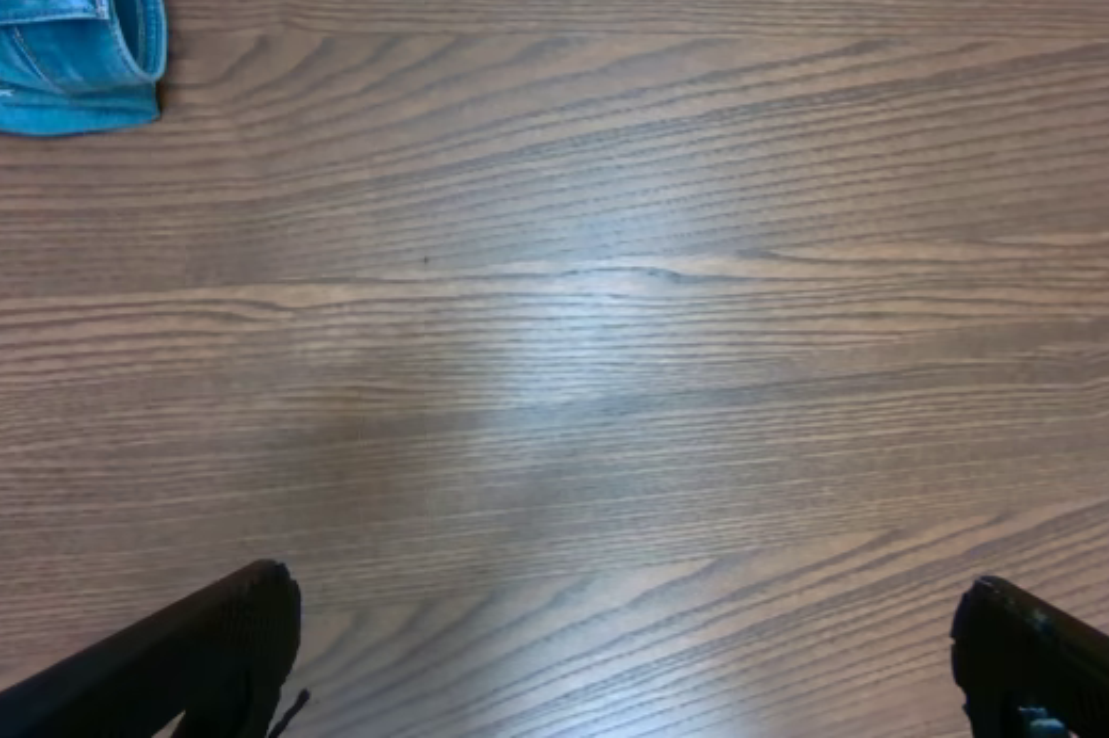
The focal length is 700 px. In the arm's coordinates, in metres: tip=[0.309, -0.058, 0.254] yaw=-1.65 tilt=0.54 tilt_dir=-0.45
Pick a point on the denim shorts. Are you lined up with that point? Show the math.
Denim shorts: at (52, 45)
Going straight down, the gripper lands at: (519, 444)
Offset right in the image ≈ -0.186 m
Offset up in the image ≈ 0.161 m
Image right, in the arm's axes = (cos(yaw), sin(yaw)) = (cos(-1.65), sin(-1.65)) = (-0.079, -0.997)
Image up, in the arm's axes = (-sin(yaw), cos(yaw)) = (0.997, -0.079)
Move = offset right · image right + offset up · image up = -0.186 · (-0.079, -0.997) + 0.161 · (0.997, -0.079) = (0.175, 0.173) m
New position = tip + move = (0.309, -0.058) + (0.175, 0.173) = (0.484, 0.115) m
Length of the move = √(0.175² + 0.173²) = 0.246 m
Lined up (within 0.02 m)? 0.246 ≥ 0.02, so no
